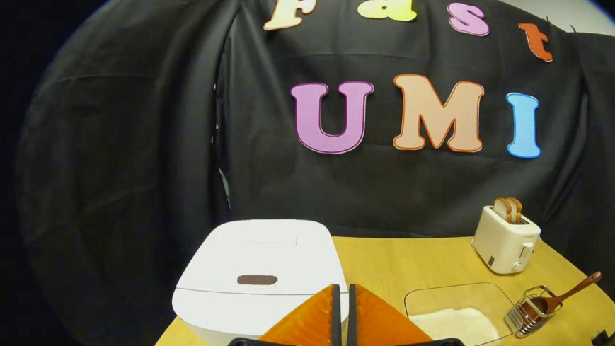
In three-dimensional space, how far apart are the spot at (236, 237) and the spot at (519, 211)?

68.1 cm.

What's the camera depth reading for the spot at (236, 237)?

36.8 cm.

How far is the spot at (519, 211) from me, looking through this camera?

39.0 cm.

